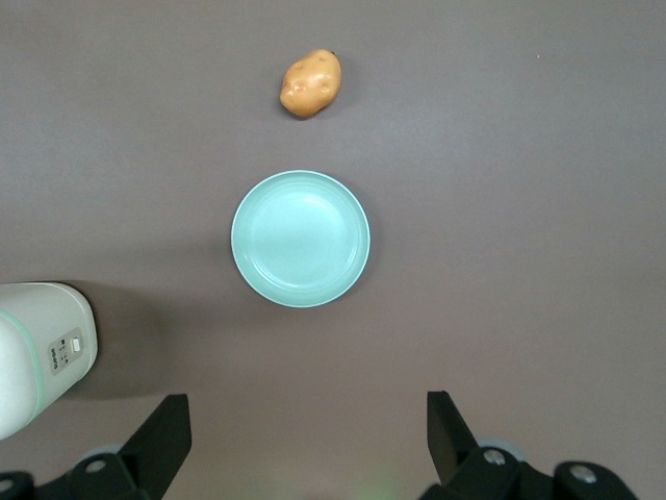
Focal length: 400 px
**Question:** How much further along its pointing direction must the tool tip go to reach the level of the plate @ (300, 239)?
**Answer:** 44.3 cm

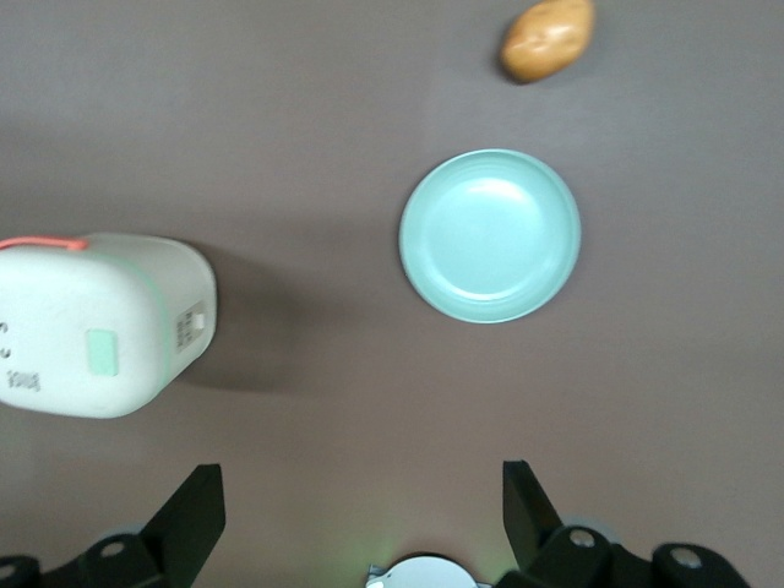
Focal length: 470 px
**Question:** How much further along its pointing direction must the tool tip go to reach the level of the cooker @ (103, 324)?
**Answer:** 26.8 cm

